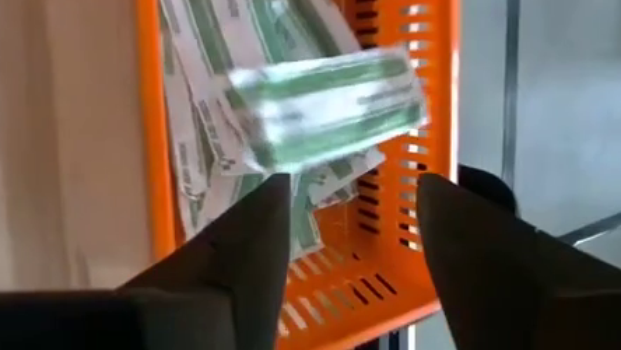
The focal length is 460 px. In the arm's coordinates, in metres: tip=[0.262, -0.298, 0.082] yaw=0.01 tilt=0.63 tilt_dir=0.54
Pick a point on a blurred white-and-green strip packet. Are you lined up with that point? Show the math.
Blurred white-and-green strip packet: pixel (325, 105)
Going straight down, the gripper lands at: (285, 166)
Error right in the image ≈ 0.017 m
Error up in the image ≈ 0.018 m
Image right, in the arm's axes = (cos(yaw), sin(yaw)) = (cos(0.01), sin(0.01)) = (1.000, 0.010)
Image up, in the arm's axes = (-sin(yaw), cos(yaw)) = (-0.010, 1.000)
Move = error right × image right + error up × image up = 0.017 × (1.000, 0.010) + 0.018 × (-0.010, 1.000) = (0.017, 0.018) m
Goal = tip + move = (0.262, -0.298) + (0.017, 0.018) = (0.279, -0.280) m
Distance to move = √(0.017² + 0.018²) = 0.025 m
Lined up (within 0.02 m)? 0.025 ≥ 0.02, so no
